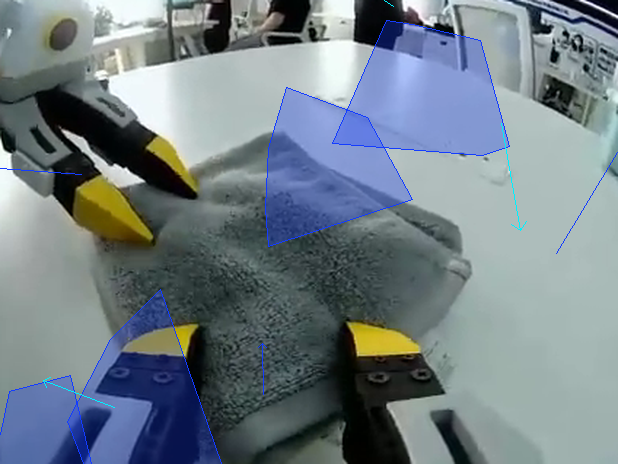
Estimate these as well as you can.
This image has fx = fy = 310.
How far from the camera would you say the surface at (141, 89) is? roughly 44.8 centimeters
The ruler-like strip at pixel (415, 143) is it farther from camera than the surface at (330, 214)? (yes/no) yes
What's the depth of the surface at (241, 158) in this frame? roughly 19.3 centimeters
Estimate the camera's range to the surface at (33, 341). roughly 11.7 centimeters
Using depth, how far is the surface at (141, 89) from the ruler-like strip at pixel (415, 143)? roughly 45.9 centimeters
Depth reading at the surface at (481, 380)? roughly 13.2 centimeters
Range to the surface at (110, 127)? roughly 16.5 centimeters
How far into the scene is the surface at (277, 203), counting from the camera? roughly 15.9 centimeters
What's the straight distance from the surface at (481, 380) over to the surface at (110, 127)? roughly 27.0 centimeters
